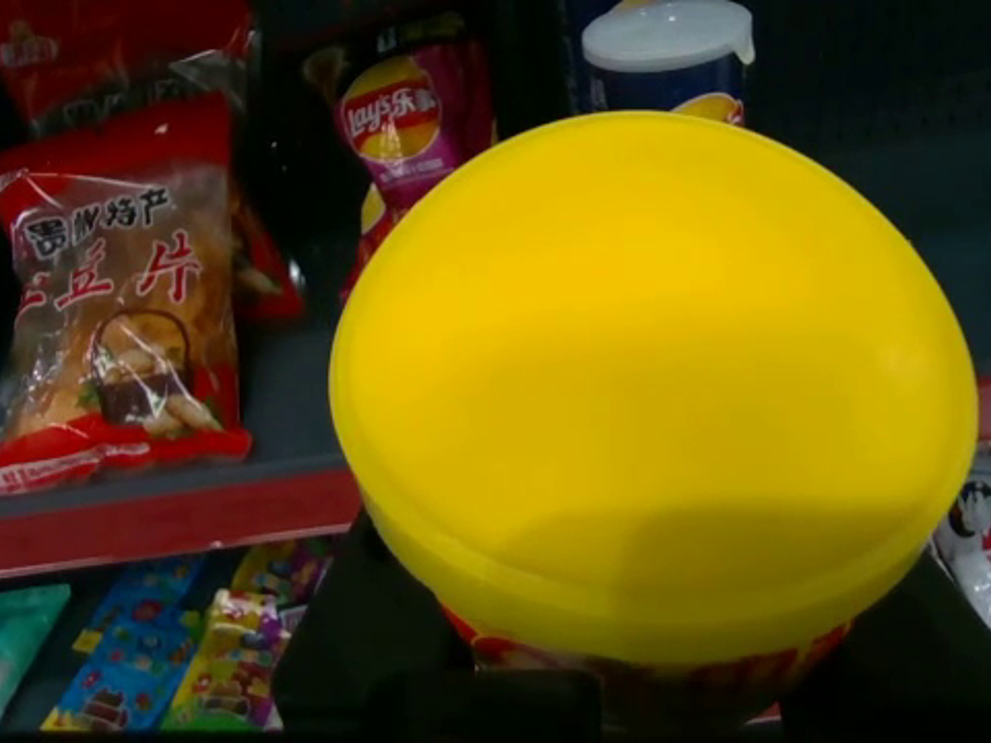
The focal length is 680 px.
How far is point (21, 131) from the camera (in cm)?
53.6
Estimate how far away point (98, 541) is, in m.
0.399
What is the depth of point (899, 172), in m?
0.554
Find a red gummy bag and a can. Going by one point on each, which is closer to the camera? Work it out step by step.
Red gummy bag: at (110, 197), depth ≈ 44.5 cm
Can: at (669, 50), depth ≈ 25.9 cm
Comparison: 25.9 < 44.5
Closer: can
